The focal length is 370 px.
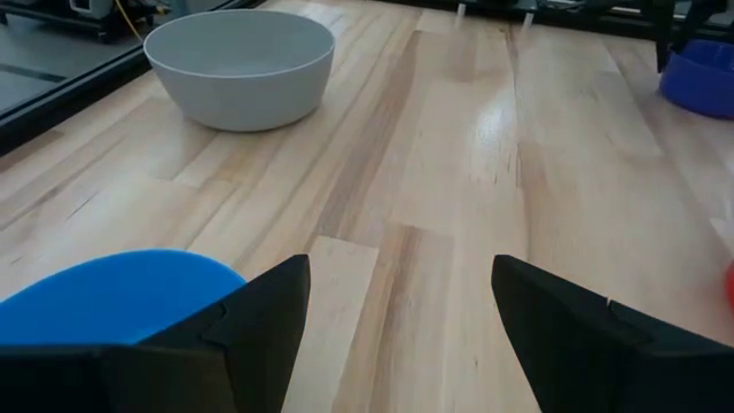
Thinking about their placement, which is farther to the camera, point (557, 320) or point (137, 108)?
point (137, 108)

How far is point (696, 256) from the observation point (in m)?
0.247

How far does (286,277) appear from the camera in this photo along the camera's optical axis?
0.292 ft

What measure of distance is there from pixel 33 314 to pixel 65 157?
0.185 m

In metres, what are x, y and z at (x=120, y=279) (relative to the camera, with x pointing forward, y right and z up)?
(0.163, -0.110, -0.031)

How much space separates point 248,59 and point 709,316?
1.411 feet

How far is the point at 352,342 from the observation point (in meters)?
0.189

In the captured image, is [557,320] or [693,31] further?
[693,31]

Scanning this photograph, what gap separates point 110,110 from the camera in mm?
331

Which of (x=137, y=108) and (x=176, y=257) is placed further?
(x=137, y=108)

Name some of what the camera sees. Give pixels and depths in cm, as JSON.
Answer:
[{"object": "light blue bowl", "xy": [115, 291], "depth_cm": 16.4}]

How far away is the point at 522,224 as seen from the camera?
0.849ft

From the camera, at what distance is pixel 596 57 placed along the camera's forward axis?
0.505m

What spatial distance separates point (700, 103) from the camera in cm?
39.0

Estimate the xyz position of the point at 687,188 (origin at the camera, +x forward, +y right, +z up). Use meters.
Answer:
(0.301, 0.260, 0.017)

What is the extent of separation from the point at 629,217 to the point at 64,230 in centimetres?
38.4

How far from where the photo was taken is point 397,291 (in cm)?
21.2

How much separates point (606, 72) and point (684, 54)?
0.080m
